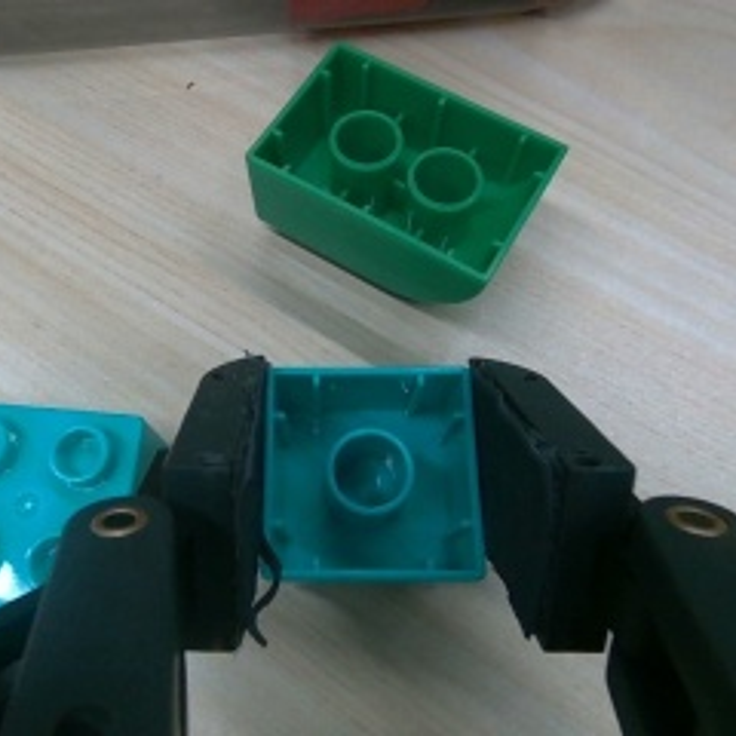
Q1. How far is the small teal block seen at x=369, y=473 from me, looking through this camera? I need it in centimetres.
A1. Estimated at 9.3 centimetres.

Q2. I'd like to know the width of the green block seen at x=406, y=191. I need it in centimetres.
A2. That'd be about 4.7 centimetres.

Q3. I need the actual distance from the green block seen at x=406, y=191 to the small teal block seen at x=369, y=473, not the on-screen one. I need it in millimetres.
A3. roughly 53 millimetres

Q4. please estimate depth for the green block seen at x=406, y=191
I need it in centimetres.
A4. Estimated at 11.8 centimetres.

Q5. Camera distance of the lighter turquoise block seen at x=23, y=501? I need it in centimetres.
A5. The depth is 10.2 centimetres.

